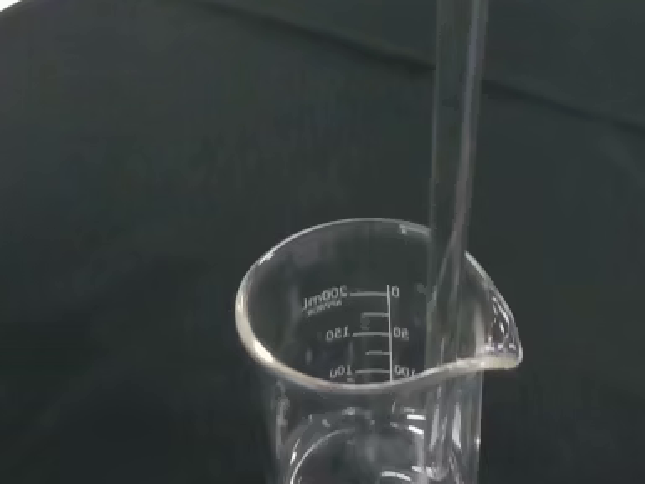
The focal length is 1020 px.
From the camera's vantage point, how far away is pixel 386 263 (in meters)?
0.301

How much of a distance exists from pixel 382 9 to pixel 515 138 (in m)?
0.146

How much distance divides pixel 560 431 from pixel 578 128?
0.620 feet

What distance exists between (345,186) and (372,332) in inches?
6.16

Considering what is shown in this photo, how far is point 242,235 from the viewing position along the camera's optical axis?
0.442 m

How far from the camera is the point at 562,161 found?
0.470m

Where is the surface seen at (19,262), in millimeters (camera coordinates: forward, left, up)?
(436, 126, -9)

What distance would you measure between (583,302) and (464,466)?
12.3cm

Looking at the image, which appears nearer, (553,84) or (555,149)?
(555,149)

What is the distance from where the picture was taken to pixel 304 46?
1.843ft

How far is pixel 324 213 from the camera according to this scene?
45.1 centimetres

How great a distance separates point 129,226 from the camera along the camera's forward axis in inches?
17.72

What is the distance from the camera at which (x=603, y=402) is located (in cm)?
35.9

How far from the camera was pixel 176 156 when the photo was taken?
488 millimetres

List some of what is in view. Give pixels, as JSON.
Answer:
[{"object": "small clear glass beaker", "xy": [369, 411]}, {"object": "thin glass rod", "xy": [458, 91]}]

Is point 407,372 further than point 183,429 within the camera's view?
No

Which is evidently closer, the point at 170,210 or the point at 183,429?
the point at 183,429

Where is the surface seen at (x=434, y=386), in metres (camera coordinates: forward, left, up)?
(0.246, -0.027, -0.035)
